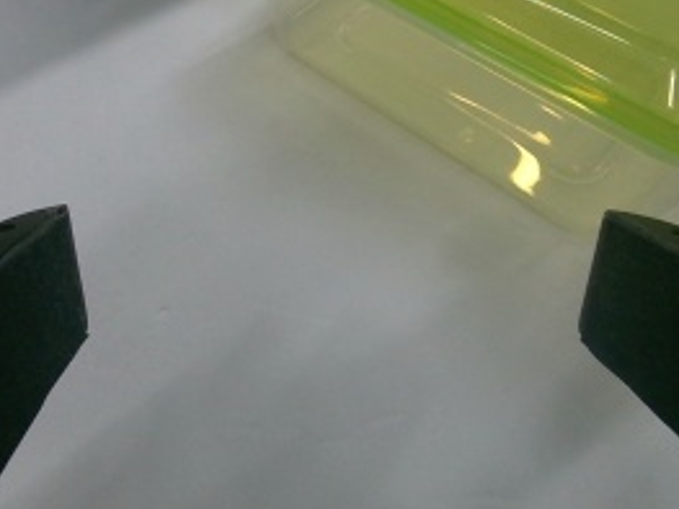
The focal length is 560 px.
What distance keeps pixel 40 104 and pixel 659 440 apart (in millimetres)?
184

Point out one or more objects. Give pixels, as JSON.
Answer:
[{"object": "box", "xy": [574, 78]}]

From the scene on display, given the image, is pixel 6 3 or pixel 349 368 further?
pixel 6 3

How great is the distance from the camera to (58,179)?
0.488 feet

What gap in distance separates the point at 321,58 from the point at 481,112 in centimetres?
5.3

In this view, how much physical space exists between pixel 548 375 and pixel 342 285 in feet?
0.165

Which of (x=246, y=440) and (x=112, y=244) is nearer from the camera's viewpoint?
(x=246, y=440)

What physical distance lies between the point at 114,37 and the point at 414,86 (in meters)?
0.100

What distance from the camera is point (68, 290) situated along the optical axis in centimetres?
8.7

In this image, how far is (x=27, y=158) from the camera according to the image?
0.499 feet

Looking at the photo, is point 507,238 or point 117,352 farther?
point 507,238

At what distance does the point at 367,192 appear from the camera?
0.497ft

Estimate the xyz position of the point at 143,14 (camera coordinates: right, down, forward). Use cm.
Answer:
(-6.8, -8.3, 18.6)

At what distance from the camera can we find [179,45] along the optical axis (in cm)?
17.8

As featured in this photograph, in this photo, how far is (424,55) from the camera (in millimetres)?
179

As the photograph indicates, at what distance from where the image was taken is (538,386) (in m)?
0.127

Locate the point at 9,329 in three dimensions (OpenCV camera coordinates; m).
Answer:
(-0.045, 0.010, 0.072)

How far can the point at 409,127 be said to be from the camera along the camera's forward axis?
6.45 inches
